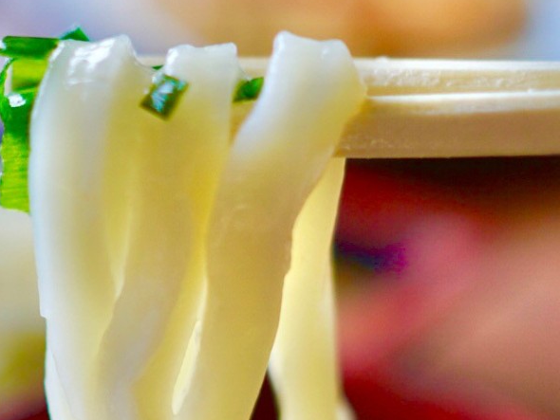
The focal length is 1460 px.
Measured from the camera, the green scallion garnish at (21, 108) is 13.6 centimetres away.
